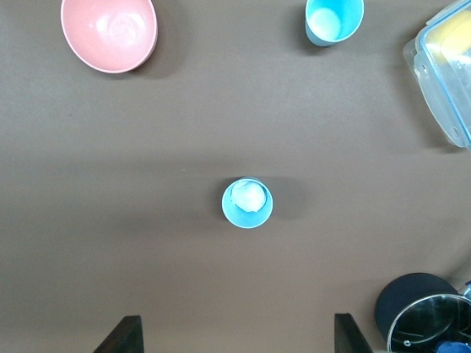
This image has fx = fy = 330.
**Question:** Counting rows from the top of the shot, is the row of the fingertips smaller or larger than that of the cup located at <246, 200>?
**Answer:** larger

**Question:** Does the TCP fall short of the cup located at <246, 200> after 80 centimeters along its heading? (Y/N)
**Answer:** N

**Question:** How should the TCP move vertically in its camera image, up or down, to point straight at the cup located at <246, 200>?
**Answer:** up

